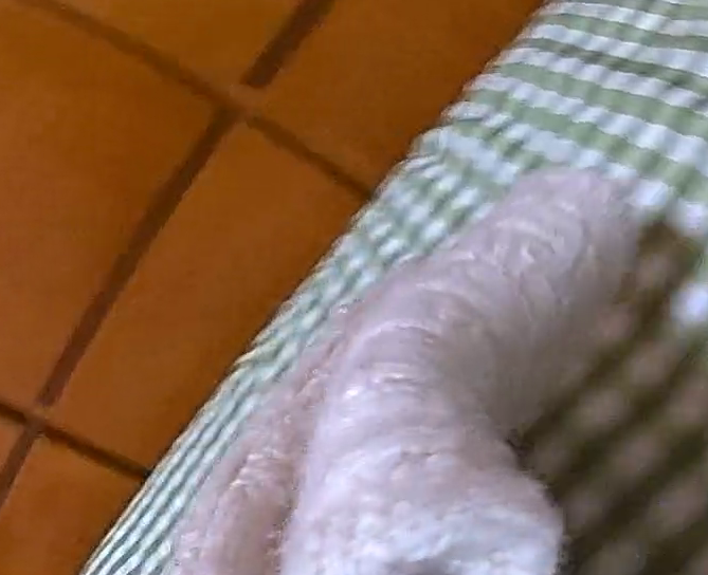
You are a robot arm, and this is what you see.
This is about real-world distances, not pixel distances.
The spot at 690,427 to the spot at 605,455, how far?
33mm
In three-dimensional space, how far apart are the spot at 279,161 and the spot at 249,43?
105mm
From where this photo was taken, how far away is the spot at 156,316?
584mm
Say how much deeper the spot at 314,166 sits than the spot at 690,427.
366mm
